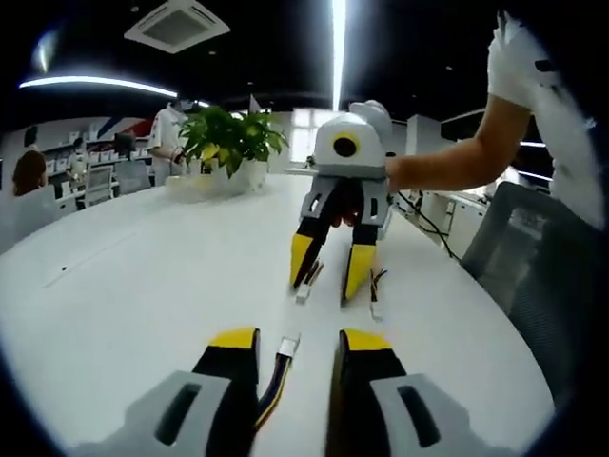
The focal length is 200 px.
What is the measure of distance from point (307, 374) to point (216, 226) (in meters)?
0.303

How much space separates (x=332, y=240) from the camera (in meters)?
0.317

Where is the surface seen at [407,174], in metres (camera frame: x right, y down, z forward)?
(0.173, -0.102, 0.285)

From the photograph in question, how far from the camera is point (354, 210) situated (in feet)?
0.768

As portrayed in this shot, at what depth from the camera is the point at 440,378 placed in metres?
0.087

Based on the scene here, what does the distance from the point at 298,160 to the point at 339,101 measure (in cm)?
202.8

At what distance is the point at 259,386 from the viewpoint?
0.298 feet

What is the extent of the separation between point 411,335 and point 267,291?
13.4 cm

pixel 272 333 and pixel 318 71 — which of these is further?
pixel 318 71

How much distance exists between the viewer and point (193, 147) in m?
0.546

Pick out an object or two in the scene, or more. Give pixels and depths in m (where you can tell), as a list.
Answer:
- grey mesh chair (519, 276)
- white table (125, 286)
- potted plant (228, 144): 0.527 m
- white connector (288, 345): 0.117 m

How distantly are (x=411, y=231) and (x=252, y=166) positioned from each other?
1.627 feet

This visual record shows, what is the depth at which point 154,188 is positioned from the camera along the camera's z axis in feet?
2.854

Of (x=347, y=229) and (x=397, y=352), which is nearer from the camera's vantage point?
(x=397, y=352)

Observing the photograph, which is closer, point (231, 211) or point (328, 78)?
point (231, 211)

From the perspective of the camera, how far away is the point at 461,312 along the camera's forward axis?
14.9 cm

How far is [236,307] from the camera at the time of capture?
0.511 feet

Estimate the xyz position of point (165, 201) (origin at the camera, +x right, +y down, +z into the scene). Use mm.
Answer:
(-450, -118, 543)
